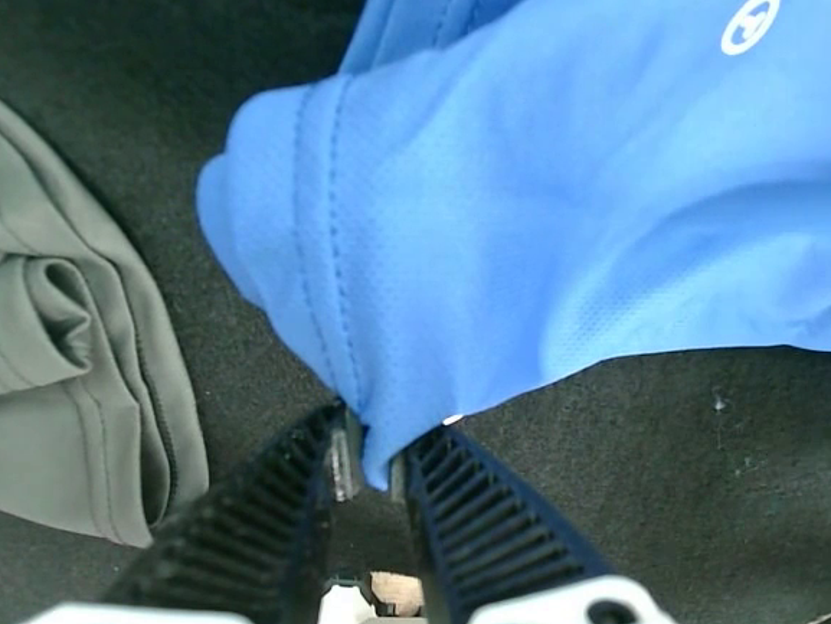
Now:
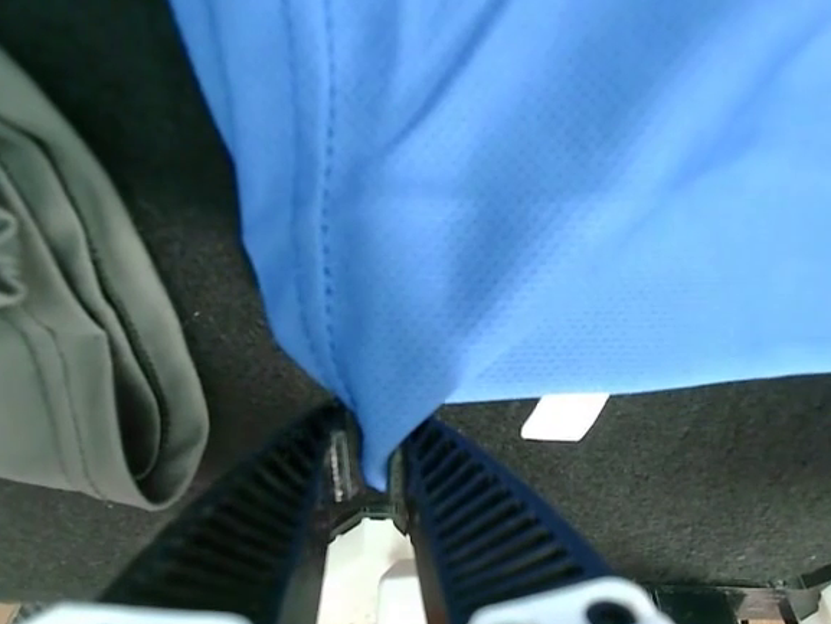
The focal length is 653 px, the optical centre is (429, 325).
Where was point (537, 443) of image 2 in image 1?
hidden
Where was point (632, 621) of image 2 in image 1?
on the gripper
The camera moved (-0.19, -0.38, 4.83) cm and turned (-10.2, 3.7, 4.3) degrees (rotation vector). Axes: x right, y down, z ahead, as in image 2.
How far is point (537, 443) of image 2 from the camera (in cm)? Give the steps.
In image 1: hidden, so can't triangulate
Depth by eye ≈ 18.9 cm
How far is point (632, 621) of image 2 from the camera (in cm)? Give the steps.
In image 1: it moves with the camera, so can't triangulate
Depth by eye ≈ 7.8 cm
